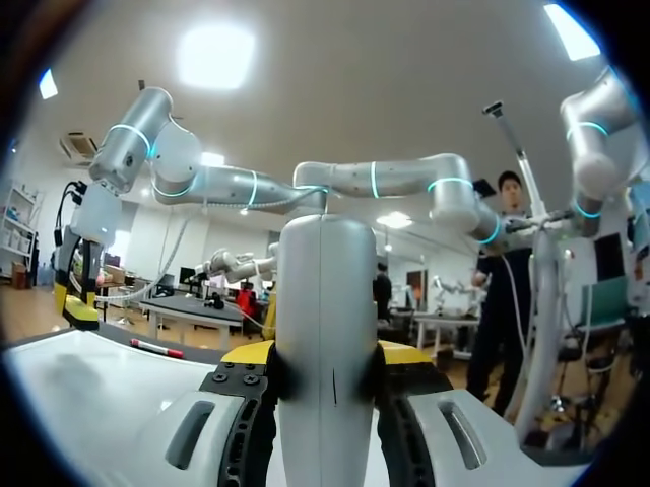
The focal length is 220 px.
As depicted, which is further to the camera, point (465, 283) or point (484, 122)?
point (465, 283)

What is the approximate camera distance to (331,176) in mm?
553

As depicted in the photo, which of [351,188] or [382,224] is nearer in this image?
[351,188]

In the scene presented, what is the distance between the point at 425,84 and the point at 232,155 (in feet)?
8.219

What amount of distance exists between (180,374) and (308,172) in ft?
1.836

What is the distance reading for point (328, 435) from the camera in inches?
2.69

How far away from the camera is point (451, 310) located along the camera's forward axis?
126.03 inches

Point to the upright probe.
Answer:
(525, 175)

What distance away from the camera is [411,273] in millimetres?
4916

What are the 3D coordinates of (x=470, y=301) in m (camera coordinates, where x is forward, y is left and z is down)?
(2.724, -2.150, 0.773)

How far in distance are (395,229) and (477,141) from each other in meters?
2.964

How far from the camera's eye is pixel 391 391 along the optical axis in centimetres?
6.2

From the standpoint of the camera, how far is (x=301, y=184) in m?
0.558

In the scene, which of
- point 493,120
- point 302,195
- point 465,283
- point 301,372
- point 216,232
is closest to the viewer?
point 301,372

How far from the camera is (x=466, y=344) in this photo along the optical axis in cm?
262.6

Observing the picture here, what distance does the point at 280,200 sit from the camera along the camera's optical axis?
513 mm

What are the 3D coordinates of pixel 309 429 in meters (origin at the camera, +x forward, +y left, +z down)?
(0.070, 0.009, 0.079)

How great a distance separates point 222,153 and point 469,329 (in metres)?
4.454
